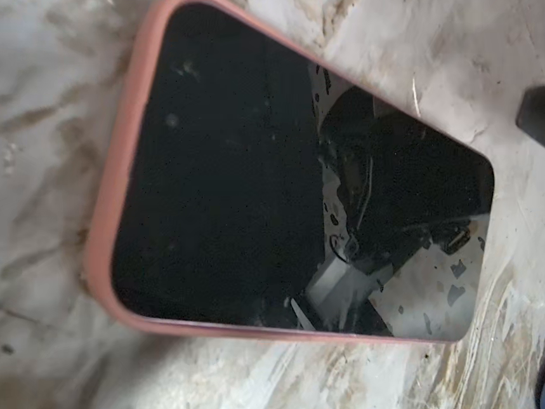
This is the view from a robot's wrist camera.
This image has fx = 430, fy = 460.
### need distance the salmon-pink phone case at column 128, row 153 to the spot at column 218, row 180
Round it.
2 cm

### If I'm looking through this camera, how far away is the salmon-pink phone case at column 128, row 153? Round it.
9 cm

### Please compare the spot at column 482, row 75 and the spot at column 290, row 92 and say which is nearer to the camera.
the spot at column 290, row 92

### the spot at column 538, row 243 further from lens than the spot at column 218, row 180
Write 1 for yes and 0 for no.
1

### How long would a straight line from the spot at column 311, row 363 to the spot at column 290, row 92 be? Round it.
8 cm

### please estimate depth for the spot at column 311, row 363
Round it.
14 cm

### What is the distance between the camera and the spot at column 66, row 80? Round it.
9 cm

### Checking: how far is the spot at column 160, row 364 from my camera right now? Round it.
11 cm

